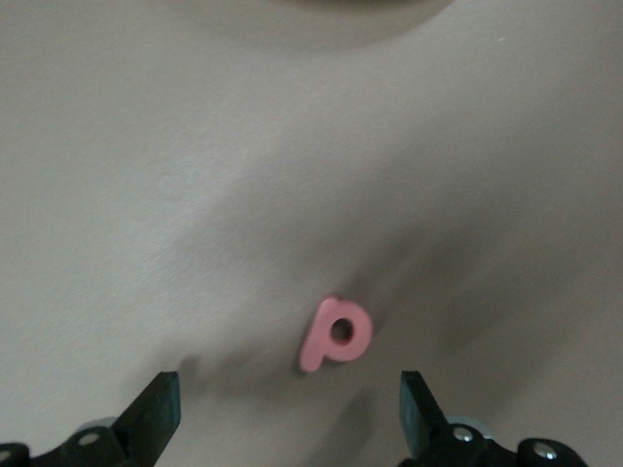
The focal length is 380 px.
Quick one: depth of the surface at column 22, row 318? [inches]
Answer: 6.3 inches
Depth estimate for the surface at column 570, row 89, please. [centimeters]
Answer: 16.8 centimeters
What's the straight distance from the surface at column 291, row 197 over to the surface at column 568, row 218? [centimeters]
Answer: 12.5 centimeters
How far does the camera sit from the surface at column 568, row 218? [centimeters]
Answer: 17.0 centimeters
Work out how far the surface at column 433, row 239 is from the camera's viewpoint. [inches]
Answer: 6.6 inches
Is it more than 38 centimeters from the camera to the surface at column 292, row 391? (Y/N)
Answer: N
